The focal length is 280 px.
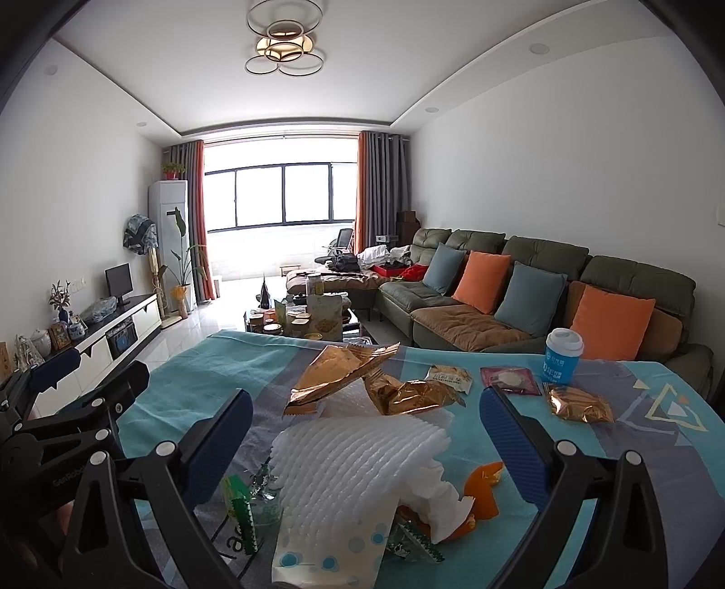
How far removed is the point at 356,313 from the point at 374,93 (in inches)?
93.03

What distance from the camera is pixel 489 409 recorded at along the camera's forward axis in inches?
3.76

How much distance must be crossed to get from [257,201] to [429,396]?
14.572 ft

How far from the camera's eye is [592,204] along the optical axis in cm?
117.1

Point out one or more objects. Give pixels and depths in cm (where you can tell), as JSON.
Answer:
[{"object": "cluttered coffee table", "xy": [295, 317]}, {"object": "orange scrap", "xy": [485, 489], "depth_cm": 17.3}, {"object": "blue paper cup", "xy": [562, 357], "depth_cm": 30.9}, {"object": "green clear wrapper", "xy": [254, 503]}]

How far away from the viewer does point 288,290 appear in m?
2.360

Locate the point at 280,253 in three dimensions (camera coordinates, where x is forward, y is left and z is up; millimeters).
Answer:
(4241, 1363, 971)

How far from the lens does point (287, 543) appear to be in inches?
4.71

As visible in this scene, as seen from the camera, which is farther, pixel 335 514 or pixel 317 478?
pixel 317 478

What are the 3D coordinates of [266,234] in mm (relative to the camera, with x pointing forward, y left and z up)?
(4092, 1573, 1270)

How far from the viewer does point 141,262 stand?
2.413 m

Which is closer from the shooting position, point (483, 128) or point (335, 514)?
point (335, 514)

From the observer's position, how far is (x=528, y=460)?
6.5 cm

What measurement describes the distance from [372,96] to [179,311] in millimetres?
3323

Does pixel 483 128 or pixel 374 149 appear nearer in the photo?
pixel 483 128

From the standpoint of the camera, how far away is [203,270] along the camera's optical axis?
324.8 cm

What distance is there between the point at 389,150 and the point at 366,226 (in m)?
1.195

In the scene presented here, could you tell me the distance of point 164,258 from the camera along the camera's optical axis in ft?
8.728
